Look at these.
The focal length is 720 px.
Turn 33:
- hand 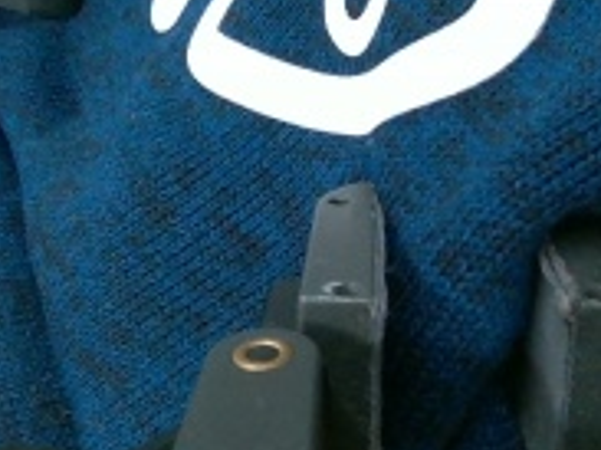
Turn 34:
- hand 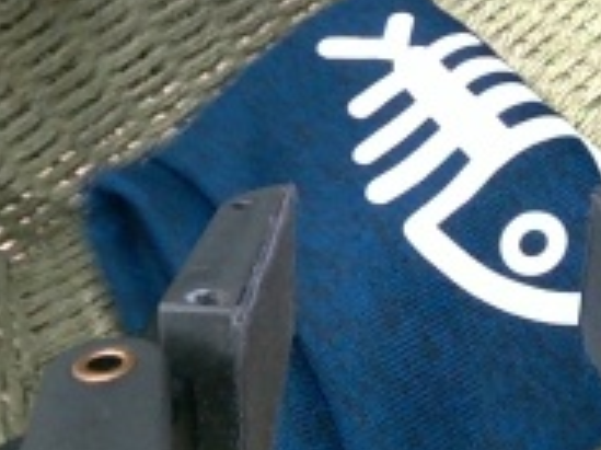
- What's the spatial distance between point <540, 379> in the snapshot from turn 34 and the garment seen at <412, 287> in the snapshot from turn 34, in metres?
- 0.047 m.
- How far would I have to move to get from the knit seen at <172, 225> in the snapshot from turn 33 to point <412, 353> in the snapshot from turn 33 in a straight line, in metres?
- 0.057 m.
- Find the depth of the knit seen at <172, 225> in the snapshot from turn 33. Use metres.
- 0.127 m.
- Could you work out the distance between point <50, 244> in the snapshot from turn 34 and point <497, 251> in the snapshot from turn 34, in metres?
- 0.222 m.
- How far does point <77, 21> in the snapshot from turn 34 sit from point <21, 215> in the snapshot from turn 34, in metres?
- 0.098 m.
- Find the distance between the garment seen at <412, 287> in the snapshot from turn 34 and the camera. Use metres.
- 0.224 m.
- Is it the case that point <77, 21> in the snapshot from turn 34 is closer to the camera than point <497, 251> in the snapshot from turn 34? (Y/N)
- N.
